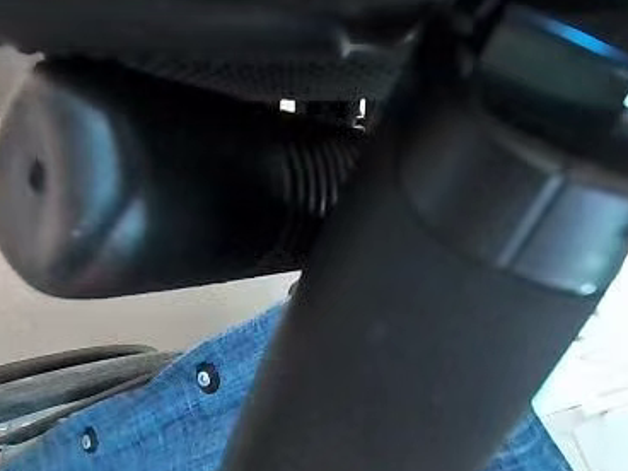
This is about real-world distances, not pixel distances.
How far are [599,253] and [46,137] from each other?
5.9 centimetres

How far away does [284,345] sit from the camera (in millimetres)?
65

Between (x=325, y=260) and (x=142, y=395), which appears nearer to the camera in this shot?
(x=325, y=260)

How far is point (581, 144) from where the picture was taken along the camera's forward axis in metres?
0.051

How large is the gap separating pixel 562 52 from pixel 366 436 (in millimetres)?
45

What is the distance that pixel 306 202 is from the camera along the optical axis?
0.075 m

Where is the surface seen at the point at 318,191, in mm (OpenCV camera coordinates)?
(0, -6, 77)

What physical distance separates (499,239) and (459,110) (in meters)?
0.013

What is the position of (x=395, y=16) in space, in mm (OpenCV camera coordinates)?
(8, -21, 53)

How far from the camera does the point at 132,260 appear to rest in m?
0.060

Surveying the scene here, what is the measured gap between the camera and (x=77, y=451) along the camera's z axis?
31.8cm

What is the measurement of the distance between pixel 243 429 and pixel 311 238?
0.030 metres

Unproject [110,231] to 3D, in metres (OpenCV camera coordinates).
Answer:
(-0.023, -0.001, 0.057)

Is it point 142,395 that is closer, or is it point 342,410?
point 342,410

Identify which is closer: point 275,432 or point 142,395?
point 275,432

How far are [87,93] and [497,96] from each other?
0.138ft

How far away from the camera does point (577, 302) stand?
54mm

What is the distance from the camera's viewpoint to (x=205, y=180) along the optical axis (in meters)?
0.064

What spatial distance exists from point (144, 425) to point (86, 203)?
26.5 cm

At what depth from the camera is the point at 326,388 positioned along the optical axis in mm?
60

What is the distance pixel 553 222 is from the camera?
5.0cm
